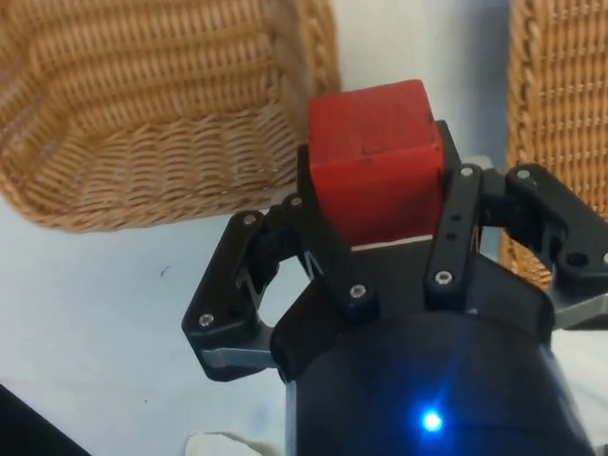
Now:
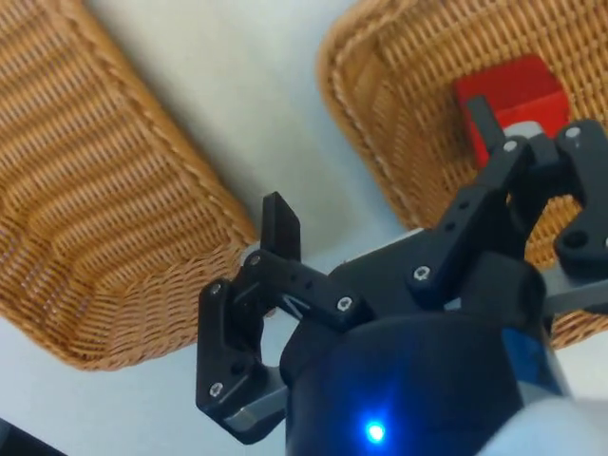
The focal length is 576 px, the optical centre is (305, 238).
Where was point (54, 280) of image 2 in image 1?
[24, 98]
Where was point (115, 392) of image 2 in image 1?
[36, 270]
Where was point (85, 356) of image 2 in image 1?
[43, 207]
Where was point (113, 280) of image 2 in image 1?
[96, 120]
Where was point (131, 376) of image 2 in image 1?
[64, 254]
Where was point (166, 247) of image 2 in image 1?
[183, 92]
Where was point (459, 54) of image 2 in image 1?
out of view
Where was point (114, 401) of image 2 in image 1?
[30, 281]
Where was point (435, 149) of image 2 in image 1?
[544, 52]
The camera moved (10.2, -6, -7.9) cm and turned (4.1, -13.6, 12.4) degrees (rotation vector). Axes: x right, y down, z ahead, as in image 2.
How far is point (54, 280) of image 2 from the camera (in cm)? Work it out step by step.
Match in image 1: (24, 98)
Lens distortion: small
Corrected for the turn = (24, 98) rotated by (-4.1, 13.6, -12.4) degrees = (163, 194)
Parallax in x = 163 - 54 = 109 px
Pixels from centre = 163 - 305 = -142 px
Depth = (focal length * move right - pixels from centre * move ahead) / parallax = (576 * 10.2 - (-142) * (-7.9)) / 109 = (5875.2 - 1121.8) / 109 = 4753.4 / 109 = 43.6 cm
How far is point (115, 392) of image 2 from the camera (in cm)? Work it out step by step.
Match in image 1: (36, 270)
Lens distortion: small
Corrected for the turn = (36, 270) rotated by (-4.1, 13.6, -12.4) degrees = (202, 347)
Parallax in x = 202 - 115 = 87 px
Pixels from centre = 202 - 305 = -103 px
Depth = (focal length * move right - pixels from centre * move ahead) / parallax = (576 * 10.2 - (-103) * (-7.9)) / 87 = (5875.2 - 813.7) / 87 = 5061.5 / 87 = 58.2 cm
